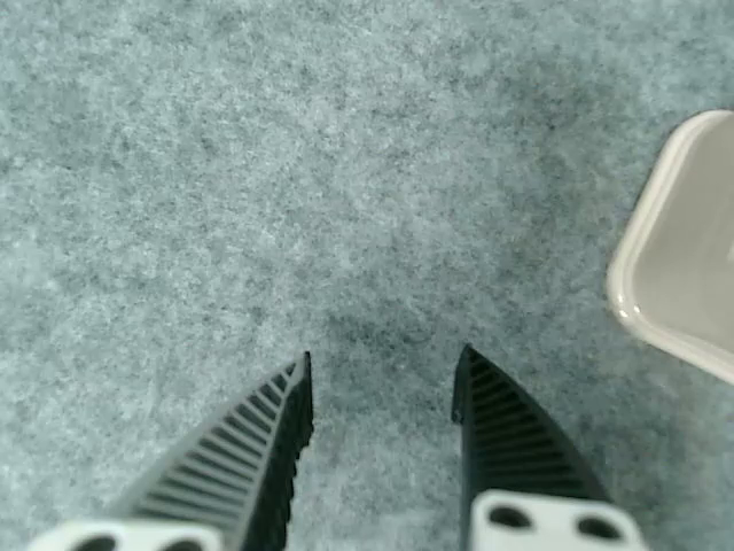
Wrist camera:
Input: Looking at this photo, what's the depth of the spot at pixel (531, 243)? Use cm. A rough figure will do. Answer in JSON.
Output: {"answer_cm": 13}
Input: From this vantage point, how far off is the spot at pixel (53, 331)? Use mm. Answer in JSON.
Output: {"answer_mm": 118}
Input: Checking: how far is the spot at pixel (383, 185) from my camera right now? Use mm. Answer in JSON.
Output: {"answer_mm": 123}
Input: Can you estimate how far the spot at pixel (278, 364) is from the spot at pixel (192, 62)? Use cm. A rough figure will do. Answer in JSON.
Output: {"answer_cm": 7}
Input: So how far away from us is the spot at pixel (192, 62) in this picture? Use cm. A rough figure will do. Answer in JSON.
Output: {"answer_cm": 12}
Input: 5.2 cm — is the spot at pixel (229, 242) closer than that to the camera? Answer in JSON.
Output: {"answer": false}
